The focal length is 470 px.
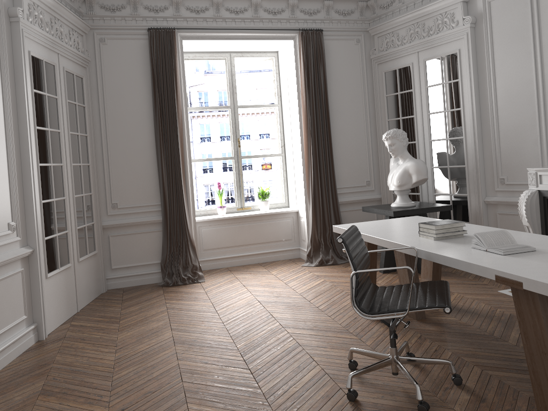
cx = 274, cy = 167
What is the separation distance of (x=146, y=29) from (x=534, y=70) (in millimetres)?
4399

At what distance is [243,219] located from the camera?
21.4 feet

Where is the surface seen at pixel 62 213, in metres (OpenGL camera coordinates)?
(-2.07, -0.46, -4.64)

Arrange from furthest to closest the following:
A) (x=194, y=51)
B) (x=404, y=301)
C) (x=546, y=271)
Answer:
(x=194, y=51) > (x=404, y=301) > (x=546, y=271)

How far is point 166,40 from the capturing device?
19.1 feet

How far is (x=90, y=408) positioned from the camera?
110 inches

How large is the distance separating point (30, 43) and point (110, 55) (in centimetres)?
154

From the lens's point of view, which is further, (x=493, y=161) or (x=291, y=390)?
(x=493, y=161)

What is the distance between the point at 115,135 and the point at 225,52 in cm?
206

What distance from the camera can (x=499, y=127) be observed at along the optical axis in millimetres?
5146

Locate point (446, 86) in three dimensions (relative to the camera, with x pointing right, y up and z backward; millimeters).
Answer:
(2051, 952, -5621)

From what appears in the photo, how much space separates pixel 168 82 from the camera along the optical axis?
5.82 meters

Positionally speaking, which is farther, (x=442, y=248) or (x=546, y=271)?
(x=442, y=248)

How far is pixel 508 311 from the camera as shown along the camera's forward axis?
12.8 ft

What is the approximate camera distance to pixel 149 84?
5.86 meters

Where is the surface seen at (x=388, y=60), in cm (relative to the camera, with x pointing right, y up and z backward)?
(154, 143, -636)

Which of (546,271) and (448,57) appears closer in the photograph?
(546,271)

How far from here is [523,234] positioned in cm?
326

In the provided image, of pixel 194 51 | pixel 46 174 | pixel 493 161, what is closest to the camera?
pixel 46 174

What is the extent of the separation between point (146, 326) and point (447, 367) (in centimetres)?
253

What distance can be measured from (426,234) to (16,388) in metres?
2.97

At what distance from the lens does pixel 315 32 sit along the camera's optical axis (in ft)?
20.9

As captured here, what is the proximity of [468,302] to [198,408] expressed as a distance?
2650 millimetres
